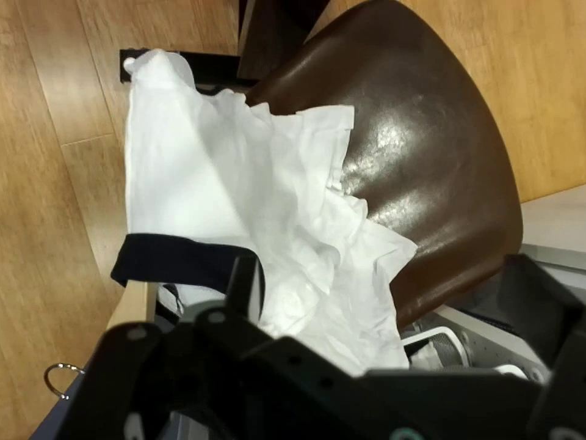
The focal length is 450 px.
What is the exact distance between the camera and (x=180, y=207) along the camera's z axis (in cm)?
35.5

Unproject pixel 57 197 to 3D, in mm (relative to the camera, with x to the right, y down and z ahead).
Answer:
(-592, -57, 1127)

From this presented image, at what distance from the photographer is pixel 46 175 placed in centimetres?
112.0

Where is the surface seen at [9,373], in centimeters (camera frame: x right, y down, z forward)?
(-71.5, 38.6, 112.9)

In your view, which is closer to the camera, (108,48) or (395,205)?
(395,205)

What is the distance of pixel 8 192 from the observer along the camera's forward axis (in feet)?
3.630

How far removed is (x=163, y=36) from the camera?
1148 mm

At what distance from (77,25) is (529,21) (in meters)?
1.255

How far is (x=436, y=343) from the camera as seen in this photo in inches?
33.25

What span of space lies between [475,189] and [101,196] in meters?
0.886

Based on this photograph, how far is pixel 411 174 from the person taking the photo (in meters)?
0.807

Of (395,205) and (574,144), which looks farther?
(574,144)

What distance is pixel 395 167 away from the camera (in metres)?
0.801

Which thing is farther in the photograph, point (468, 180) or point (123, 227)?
point (123, 227)

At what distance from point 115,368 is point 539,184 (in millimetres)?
1515

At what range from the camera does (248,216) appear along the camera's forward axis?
0.386 meters

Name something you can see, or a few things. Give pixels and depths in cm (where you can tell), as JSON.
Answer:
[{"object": "pale wooden hanger", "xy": [135, 302]}, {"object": "shirt", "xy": [193, 178], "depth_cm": 35.8}, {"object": "brown chair", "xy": [431, 140], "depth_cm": 80.8}]

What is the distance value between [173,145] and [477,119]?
647mm
